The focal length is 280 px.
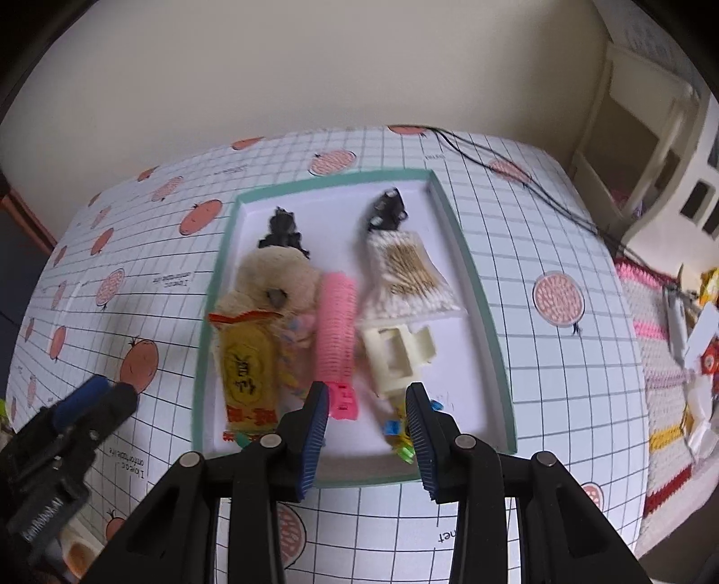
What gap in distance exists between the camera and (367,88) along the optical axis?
357mm

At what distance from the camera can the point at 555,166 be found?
1.116ft

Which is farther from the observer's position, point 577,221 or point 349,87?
point 349,87

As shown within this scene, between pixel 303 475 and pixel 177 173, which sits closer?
pixel 303 475

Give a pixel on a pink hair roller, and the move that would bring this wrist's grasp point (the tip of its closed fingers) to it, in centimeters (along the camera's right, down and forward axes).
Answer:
(336, 328), offset (-2.0, -2.8, 6.3)

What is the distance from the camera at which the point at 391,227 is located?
0.247 meters

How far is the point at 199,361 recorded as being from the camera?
19.6 centimetres

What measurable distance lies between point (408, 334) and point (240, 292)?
13.5 cm

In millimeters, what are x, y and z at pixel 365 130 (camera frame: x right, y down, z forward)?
(2, -310, 386)

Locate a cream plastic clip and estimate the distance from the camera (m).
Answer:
(398, 355), 0.188 m

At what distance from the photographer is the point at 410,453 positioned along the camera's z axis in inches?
6.96

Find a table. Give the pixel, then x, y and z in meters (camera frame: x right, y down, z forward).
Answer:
[562, 382], at (0.177, 0.058, 0.196)

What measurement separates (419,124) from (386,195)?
0.939ft

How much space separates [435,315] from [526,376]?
98mm

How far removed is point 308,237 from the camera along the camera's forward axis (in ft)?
0.908

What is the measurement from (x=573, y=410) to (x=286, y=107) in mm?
606

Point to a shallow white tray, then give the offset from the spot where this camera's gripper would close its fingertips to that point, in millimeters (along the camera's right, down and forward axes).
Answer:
(488,324), offset (94, -31, 68)

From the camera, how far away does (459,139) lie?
1.198 feet

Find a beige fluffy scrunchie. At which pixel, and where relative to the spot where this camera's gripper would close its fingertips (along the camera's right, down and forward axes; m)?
(274, 281), offset (-0.069, -0.064, 0.073)

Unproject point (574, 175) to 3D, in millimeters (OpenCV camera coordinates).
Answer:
(438, -295, 393)

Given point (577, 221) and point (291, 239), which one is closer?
point (291, 239)

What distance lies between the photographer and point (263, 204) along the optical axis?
29.7cm
